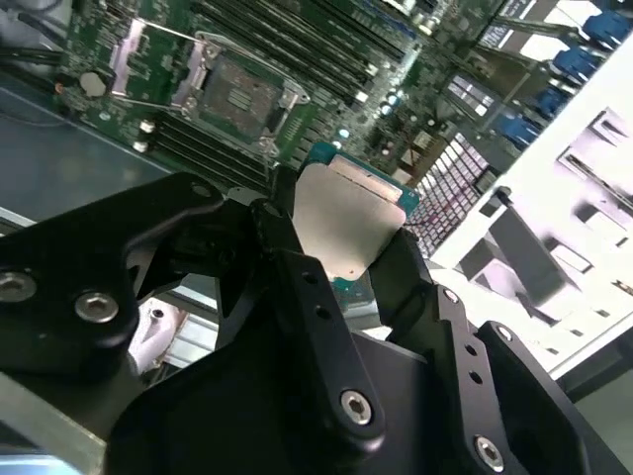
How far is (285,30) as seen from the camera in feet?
1.007

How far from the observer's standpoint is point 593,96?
186 mm

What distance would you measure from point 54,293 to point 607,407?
7.244ft

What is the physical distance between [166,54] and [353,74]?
0.155 meters

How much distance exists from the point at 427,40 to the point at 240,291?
28.9cm

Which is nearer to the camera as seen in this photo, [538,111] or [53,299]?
[53,299]

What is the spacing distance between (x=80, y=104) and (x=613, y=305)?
2.037 ft

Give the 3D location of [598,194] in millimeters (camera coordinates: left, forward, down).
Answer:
(-285, 389, -40)

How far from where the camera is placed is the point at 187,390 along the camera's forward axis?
2.45 inches

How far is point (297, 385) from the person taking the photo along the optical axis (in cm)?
6.8

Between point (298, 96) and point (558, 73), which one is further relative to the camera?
point (298, 96)

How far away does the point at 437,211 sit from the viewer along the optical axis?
282mm

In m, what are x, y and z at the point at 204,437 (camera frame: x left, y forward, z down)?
(0.016, 0.057, 0.030)

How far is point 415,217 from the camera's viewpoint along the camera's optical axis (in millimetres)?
311

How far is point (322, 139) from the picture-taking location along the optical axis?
354 millimetres

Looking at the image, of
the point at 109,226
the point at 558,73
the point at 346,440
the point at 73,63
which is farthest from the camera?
the point at 73,63

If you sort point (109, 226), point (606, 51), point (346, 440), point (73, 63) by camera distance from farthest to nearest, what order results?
1. point (73, 63)
2. point (606, 51)
3. point (109, 226)
4. point (346, 440)

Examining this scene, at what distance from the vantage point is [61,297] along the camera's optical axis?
0.200 ft

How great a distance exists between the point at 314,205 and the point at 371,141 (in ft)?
0.745

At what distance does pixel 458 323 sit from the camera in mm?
108

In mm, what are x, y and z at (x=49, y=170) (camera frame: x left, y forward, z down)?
(194, 283, -47)

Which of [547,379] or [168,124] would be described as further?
[168,124]

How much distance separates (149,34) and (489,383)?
1.128 feet
